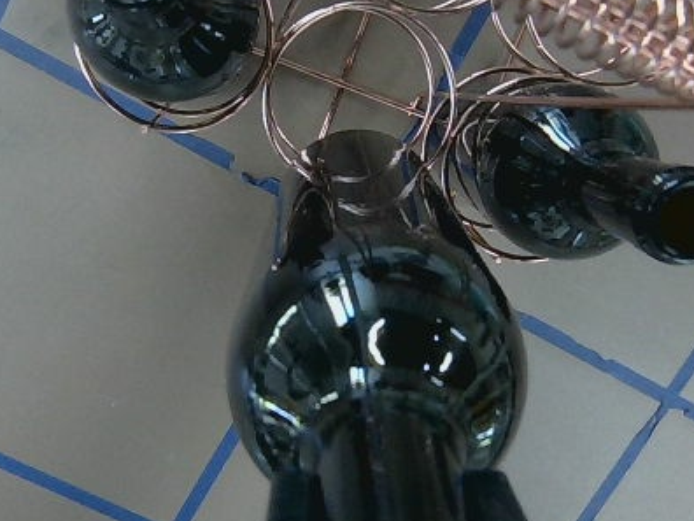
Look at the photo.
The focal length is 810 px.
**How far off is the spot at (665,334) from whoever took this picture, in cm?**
Approximately 52.3 cm.

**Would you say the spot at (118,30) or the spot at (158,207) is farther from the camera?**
The spot at (158,207).

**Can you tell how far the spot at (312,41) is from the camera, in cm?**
Approximately 45.3 cm.

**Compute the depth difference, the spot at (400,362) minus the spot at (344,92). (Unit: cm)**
Approximately -28.2 cm.

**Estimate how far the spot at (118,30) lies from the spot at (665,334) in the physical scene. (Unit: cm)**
Approximately 39.7 cm.

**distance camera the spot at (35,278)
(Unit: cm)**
Approximately 48.3 cm.

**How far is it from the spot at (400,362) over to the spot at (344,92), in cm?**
Approximately 30.7 cm.

